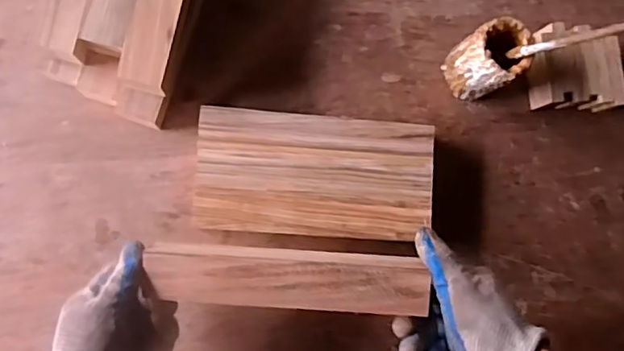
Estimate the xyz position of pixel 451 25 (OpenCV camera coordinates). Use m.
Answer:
(0.166, -0.180, 0.657)

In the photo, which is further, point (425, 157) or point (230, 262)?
point (425, 157)

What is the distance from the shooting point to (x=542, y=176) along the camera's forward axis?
2.153 feet

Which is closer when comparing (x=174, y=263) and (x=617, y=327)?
(x=174, y=263)

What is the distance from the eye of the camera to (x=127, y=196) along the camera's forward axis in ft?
1.924

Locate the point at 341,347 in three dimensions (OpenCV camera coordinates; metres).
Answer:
(0.032, 0.189, 0.604)

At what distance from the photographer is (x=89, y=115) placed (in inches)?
23.15

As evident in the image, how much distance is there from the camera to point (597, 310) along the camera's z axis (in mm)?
654

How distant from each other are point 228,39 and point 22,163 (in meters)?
0.256

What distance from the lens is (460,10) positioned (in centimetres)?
65.8

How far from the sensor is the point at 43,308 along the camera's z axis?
57.0 cm

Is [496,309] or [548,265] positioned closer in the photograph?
[496,309]

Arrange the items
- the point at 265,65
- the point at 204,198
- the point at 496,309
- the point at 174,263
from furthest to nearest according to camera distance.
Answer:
the point at 265,65
the point at 204,198
the point at 174,263
the point at 496,309

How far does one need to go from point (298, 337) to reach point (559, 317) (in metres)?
0.309

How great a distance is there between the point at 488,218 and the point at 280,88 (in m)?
0.284

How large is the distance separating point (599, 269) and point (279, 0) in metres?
0.495

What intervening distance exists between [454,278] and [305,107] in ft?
0.892

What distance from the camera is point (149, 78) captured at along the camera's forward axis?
523 millimetres

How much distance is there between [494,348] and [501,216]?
0.246 meters

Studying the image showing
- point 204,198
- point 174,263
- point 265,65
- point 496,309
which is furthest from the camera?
point 265,65

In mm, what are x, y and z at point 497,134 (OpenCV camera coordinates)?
(222, -49, 656)

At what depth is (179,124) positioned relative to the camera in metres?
0.606

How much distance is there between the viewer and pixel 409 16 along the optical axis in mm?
653
